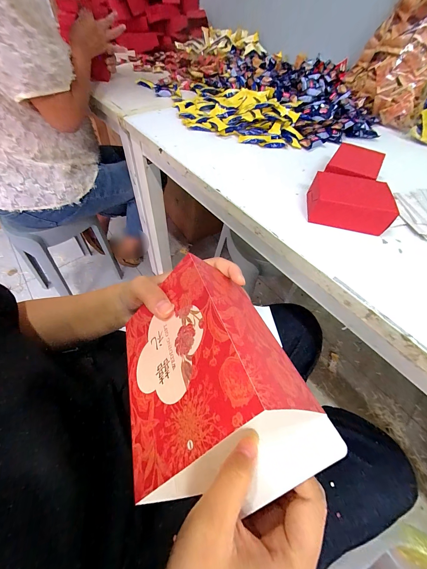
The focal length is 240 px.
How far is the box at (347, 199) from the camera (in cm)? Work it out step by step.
Edge pixels: (306, 194), (399, 213)
Real size ≈ 14.9 cm
Size in the image = √((399 - 306)² + (213 - 194)²) = 95 px
Distance = focal length × real size / size in the image = 240 × 14.9 / 95 = 37.6 cm
